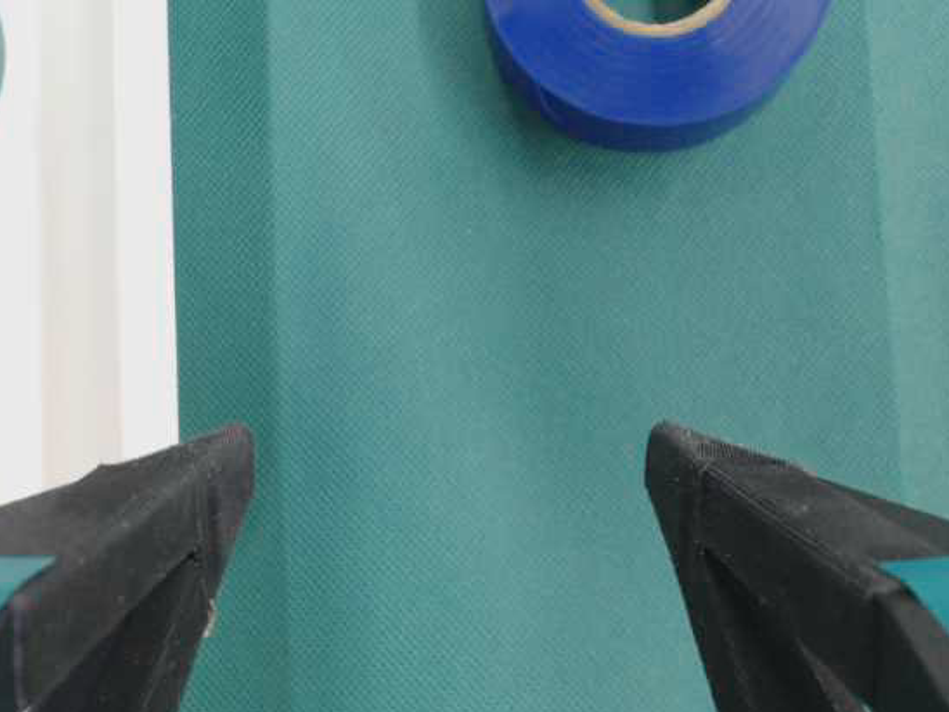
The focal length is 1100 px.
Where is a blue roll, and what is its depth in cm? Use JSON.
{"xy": [615, 82], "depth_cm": 22.3}
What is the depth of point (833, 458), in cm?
23.1
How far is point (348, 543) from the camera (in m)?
0.233
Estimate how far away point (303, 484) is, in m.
0.235
